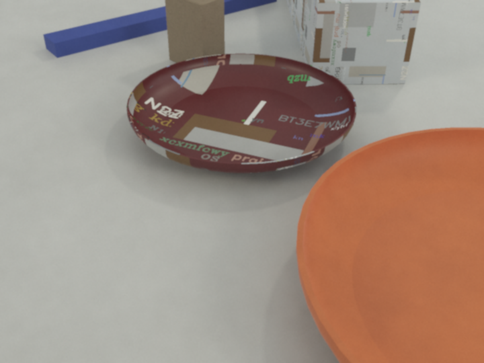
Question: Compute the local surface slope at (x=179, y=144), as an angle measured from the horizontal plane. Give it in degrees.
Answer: 0 degrees

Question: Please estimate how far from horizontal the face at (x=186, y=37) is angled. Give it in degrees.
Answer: 90 degrees

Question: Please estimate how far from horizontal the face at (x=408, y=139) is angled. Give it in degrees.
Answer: 85 degrees

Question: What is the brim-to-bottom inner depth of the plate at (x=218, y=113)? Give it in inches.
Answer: 0.7 inches

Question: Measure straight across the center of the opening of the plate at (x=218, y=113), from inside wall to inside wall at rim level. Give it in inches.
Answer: 6.4 inches

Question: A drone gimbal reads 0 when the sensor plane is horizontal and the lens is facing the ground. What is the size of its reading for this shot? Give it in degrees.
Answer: 54 degrees

